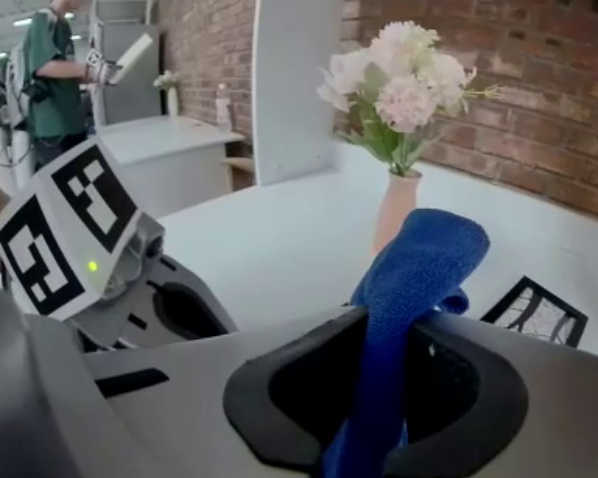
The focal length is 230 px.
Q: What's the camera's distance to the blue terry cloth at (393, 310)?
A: Roughly 88 millimetres from the viewpoint.
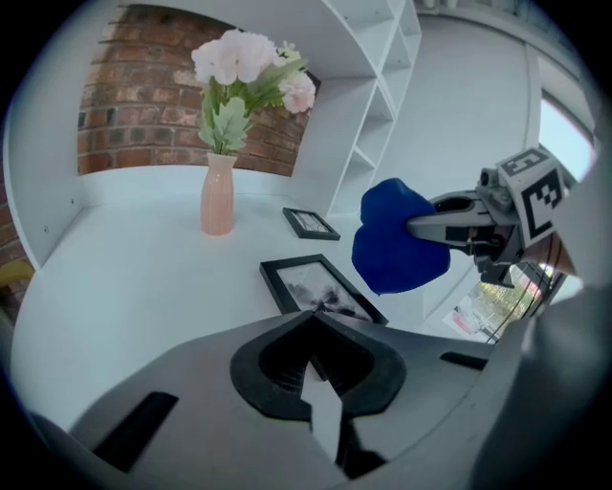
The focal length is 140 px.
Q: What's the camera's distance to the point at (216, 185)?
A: Roughly 189 millimetres from the viewpoint.
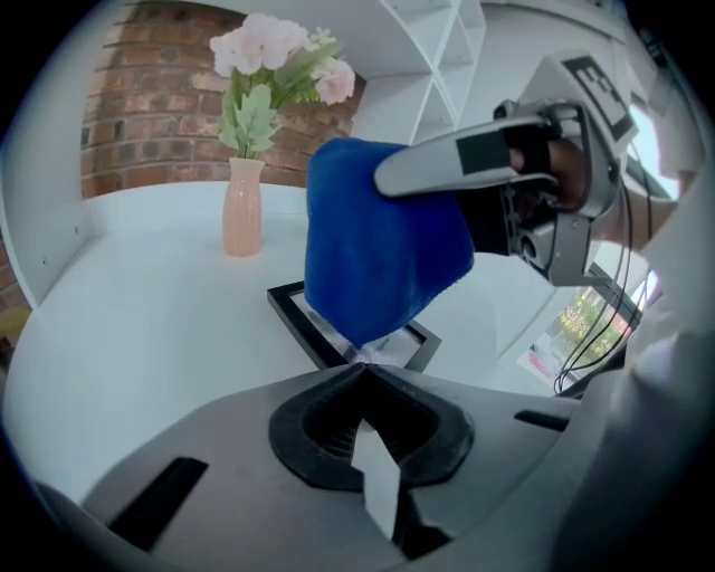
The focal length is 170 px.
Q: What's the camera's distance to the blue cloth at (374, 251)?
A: Roughly 118 millimetres from the viewpoint.
